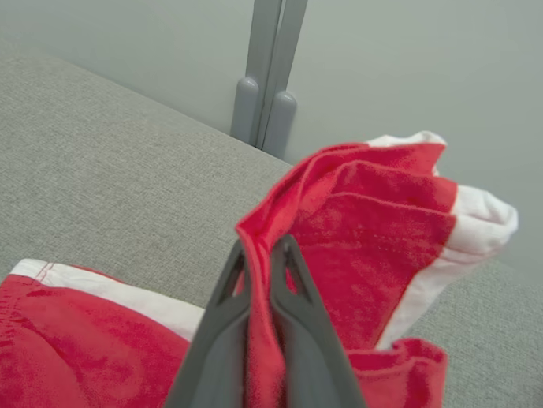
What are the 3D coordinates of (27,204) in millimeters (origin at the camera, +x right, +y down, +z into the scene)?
(-171, 1, 263)

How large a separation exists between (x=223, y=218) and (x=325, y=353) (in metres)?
0.232

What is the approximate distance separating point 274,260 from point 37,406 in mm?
143

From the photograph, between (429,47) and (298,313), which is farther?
(429,47)

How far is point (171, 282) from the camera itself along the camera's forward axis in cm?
24.7

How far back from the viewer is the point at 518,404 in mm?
248

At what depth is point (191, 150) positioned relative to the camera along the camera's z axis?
0.343 meters

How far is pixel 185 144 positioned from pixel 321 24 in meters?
0.313

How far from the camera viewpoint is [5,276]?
22.7 centimetres

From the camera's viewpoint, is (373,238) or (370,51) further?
(370,51)

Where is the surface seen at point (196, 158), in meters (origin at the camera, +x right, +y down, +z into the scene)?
(-0.065, -0.039, 0.336)

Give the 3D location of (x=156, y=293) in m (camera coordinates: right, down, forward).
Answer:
(-0.066, 0.051, 0.218)

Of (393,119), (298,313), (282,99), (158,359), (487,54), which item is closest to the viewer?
(298,313)

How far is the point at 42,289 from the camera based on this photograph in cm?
20.0

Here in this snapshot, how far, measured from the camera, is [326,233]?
122mm

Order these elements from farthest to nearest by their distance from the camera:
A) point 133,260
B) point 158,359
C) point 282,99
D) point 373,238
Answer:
point 282,99 > point 133,260 > point 158,359 > point 373,238

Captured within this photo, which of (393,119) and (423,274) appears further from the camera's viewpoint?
(393,119)

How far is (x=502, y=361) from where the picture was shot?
0.266 m

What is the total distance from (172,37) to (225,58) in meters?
0.102

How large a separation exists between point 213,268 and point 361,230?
0.159 meters

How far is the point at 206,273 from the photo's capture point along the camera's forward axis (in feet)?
0.843

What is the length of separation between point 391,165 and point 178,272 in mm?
173

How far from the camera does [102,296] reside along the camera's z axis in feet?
0.683
